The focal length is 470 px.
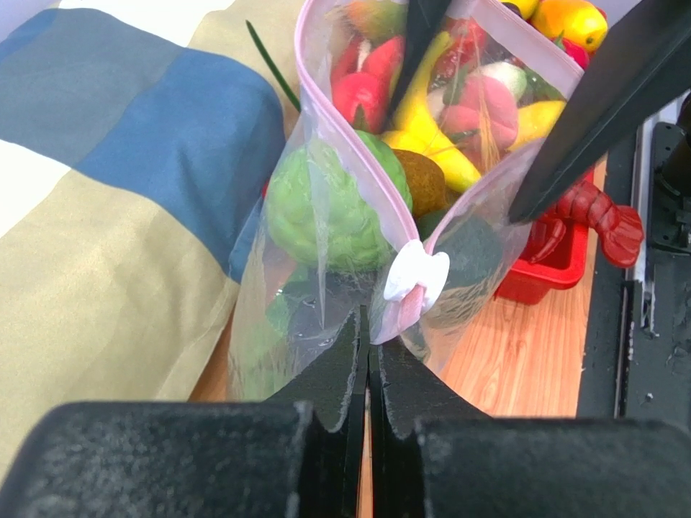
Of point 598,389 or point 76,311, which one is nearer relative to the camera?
point 76,311

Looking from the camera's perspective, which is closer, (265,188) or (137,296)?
(137,296)

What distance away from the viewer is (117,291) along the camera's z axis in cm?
32.3

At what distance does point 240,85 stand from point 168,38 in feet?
0.307

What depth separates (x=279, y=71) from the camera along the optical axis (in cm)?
40.5

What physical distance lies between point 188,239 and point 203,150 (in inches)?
2.93

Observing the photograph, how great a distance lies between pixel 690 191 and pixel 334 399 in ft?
1.850

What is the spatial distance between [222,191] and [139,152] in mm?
66

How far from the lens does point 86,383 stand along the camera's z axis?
1.005 feet

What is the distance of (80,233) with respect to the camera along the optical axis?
0.329 m

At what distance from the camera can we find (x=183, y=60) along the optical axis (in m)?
0.426

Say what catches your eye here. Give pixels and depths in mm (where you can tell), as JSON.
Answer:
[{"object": "brown round fruit", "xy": [425, 183]}, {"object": "pink zipper", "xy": [347, 132]}, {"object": "white slider", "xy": [415, 272], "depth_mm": 109}]

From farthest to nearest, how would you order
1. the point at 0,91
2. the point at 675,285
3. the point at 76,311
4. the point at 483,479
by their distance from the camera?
the point at 675,285
the point at 0,91
the point at 76,311
the point at 483,479

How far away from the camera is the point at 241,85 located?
1.359ft

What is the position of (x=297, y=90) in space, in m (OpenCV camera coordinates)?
(-0.046, -0.164, 0.457)

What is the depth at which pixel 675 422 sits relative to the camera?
1.241 ft

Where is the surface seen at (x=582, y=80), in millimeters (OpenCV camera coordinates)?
(71, -54, 136)

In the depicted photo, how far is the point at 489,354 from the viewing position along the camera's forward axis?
0.425 metres
